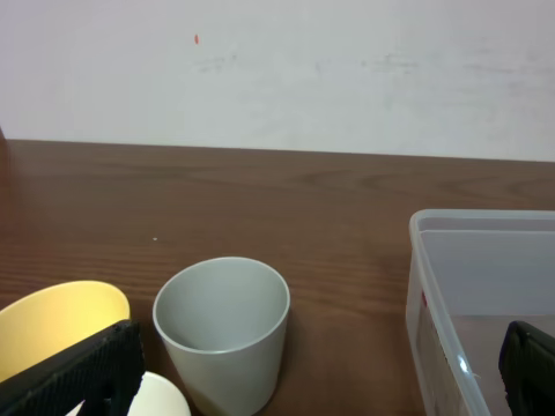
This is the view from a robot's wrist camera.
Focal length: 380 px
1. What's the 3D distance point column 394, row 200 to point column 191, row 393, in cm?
Around 33.0 cm.
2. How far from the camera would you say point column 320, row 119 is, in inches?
Point column 320, row 119 sits about 22.1 in away.
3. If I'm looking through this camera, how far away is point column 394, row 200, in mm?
I'd estimate 469 mm.
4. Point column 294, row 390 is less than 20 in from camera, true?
Yes
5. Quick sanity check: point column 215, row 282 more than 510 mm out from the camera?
No
